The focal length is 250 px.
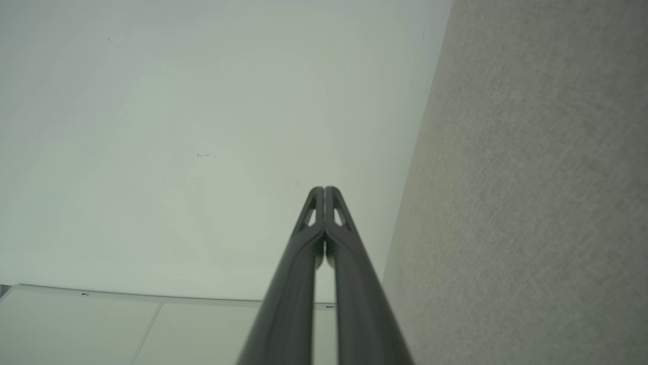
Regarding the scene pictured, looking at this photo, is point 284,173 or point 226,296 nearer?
point 284,173

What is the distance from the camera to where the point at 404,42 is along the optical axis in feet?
1.606

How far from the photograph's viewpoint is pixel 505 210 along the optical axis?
7.14 inches

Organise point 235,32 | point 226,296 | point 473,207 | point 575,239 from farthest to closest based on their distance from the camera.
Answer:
point 226,296, point 235,32, point 473,207, point 575,239

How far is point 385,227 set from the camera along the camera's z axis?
80.0 cm

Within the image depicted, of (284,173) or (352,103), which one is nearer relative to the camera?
(352,103)

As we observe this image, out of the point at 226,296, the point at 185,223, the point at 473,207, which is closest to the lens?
the point at 473,207

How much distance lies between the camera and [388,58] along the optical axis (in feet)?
1.665

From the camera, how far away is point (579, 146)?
0.127m

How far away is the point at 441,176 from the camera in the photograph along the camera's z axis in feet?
0.934

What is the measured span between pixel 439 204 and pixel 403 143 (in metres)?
0.359

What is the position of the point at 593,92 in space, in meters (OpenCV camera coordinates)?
(0.140, -0.045, 0.120)

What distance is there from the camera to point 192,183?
71.5 cm

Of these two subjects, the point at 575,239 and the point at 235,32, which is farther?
the point at 235,32

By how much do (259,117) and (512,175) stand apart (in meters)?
0.530

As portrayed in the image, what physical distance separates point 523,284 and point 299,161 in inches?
21.71

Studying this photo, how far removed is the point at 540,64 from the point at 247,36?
0.501 m

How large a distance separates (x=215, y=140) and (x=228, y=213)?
0.840 feet

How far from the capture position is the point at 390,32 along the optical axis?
481 millimetres

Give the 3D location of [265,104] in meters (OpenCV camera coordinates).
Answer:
(-0.133, -0.176, 0.577)

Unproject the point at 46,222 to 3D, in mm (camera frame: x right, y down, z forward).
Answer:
(-970, 151, 816)

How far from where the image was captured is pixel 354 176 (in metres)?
0.685

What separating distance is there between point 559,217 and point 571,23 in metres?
0.111
